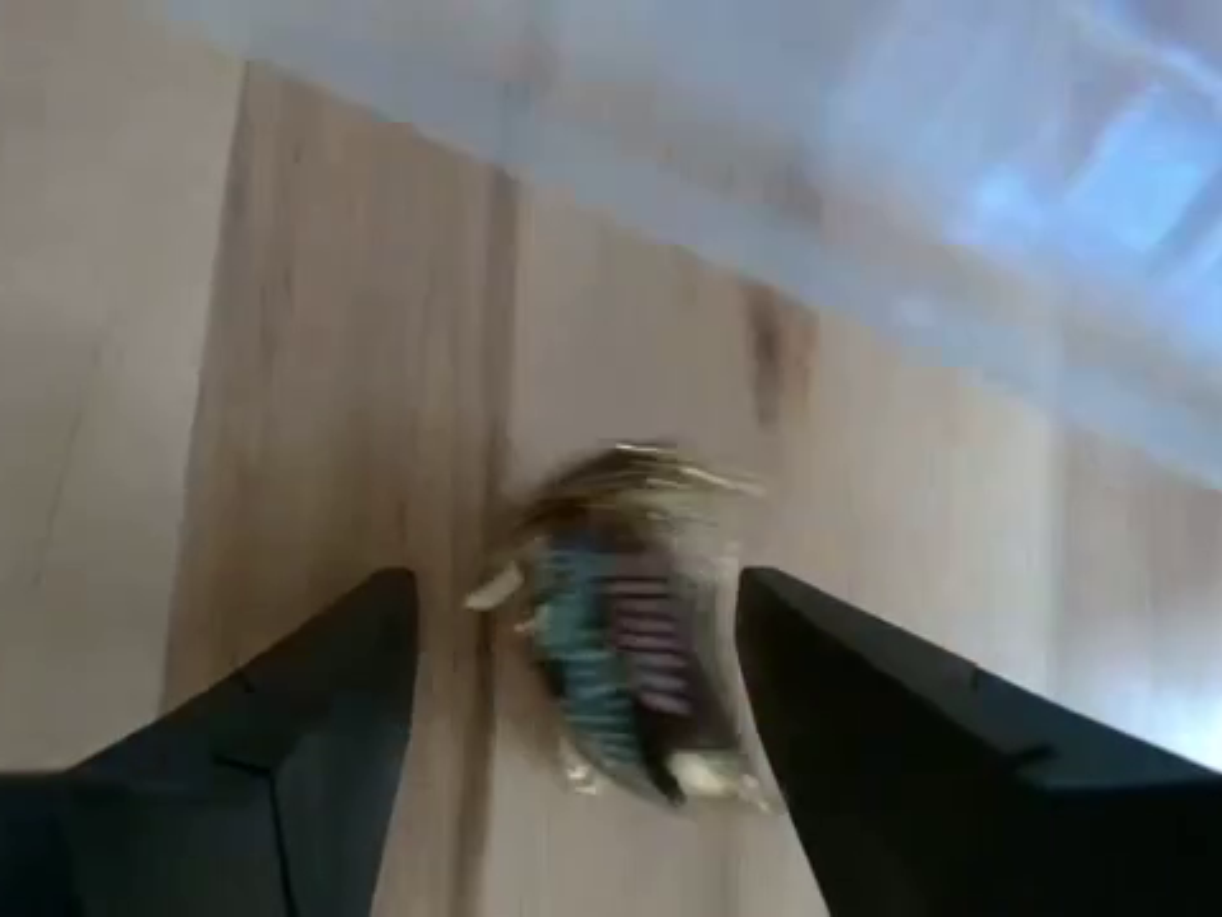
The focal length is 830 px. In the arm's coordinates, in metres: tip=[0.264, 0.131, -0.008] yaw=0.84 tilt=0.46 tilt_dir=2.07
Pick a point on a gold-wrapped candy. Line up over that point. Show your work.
Gold-wrapped candy: at (627, 650)
Going straight down, the gripper lands at: (588, 599)
Gap right in the image: about 0.004 m
Gap up in the image: about -0.006 m
Image right, in the arm's axes = (cos(yaw), sin(yaw)) = (cos(0.84), sin(0.84)) = (0.667, 0.745)
Image up, in the arm's axes = (-sin(yaw), cos(yaw)) = (-0.745, 0.667)
Move = gap right * image right + gap up * image up = 0.004 * (0.667, 0.745) + (-0.006) * (-0.745, 0.667) = (0.007, -0.001) m
New position = tip + move = (0.264, 0.131) + (0.007, -0.001) = (0.271, 0.130) m
Length of the move = sqrt(0.007^2 + (-0.001)^2) = 0.007 m
Lined up before the move (within 0.02 m)? 0.007 < 0.02, so yes
